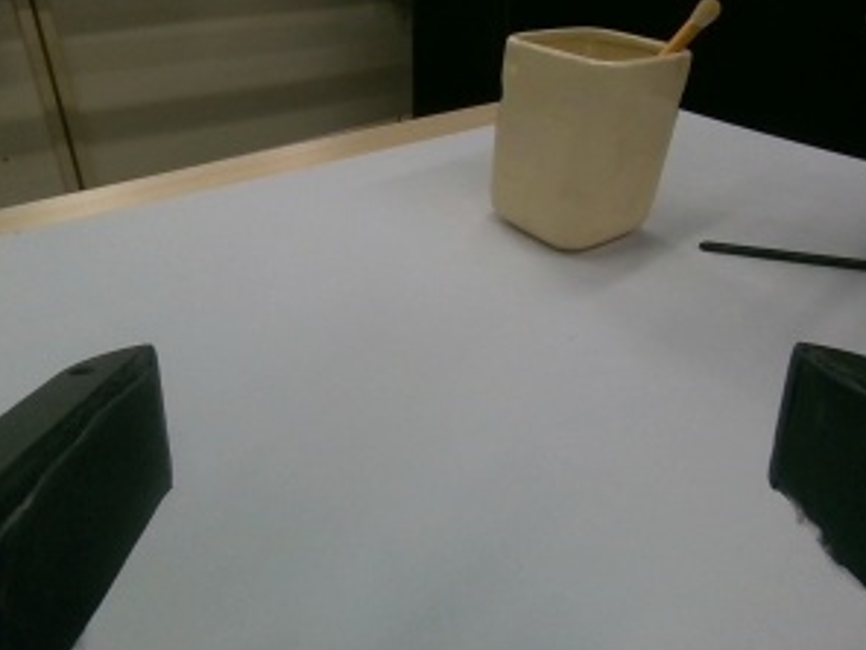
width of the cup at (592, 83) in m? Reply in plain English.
I'd estimate 0.100 metres.
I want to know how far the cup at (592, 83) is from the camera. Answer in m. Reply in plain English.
About 0.322 metres.
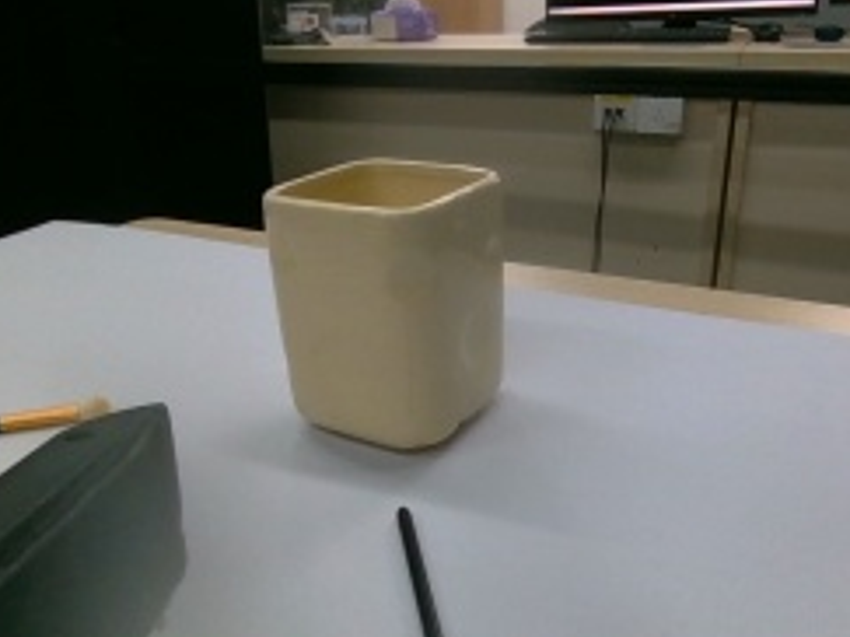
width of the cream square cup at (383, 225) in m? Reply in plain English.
I'd estimate 0.097 metres.
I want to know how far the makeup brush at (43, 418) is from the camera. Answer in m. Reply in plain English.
About 0.363 metres.
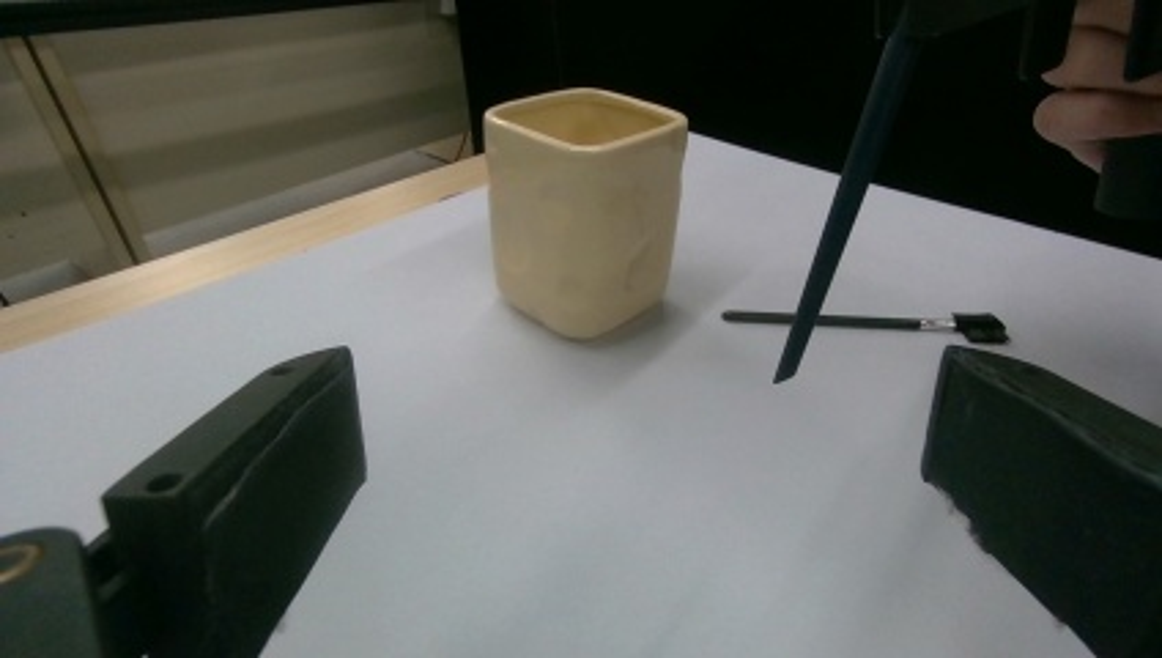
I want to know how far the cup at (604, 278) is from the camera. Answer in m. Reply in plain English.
About 0.299 metres.
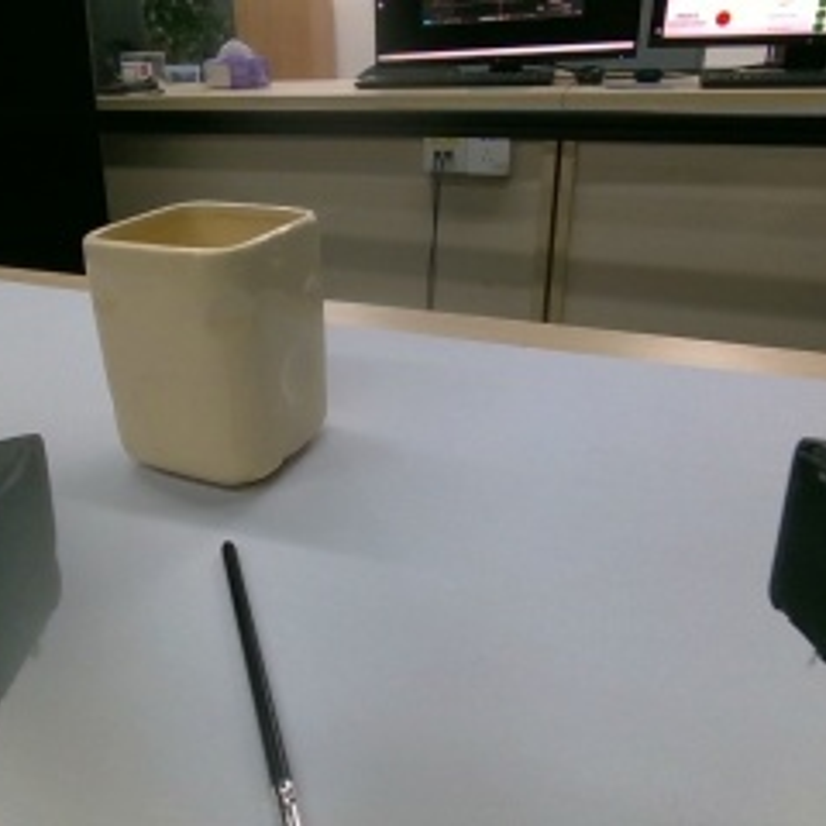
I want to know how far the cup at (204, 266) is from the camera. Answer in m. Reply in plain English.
About 0.283 metres.
